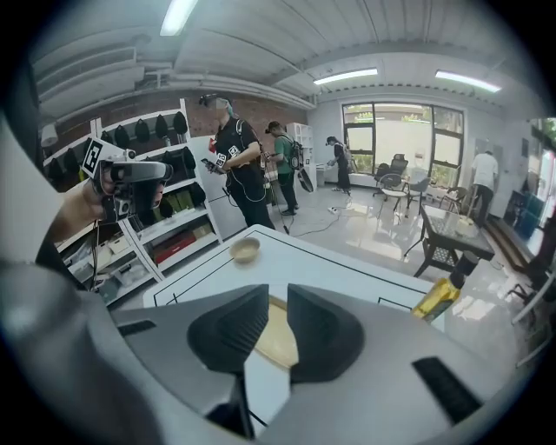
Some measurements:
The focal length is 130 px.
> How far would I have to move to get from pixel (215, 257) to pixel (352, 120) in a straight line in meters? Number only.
4.80
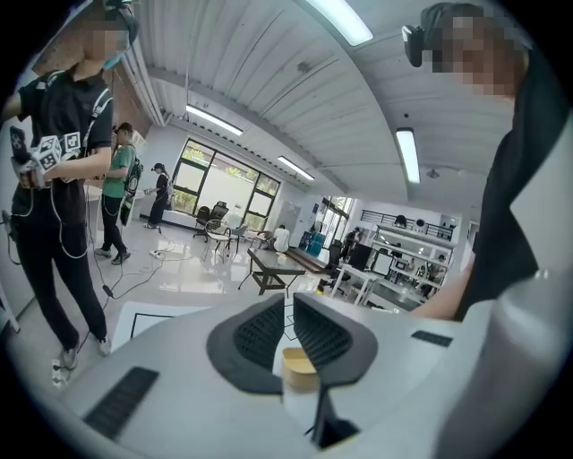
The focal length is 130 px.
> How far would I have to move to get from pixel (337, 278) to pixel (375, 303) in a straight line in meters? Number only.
1.07
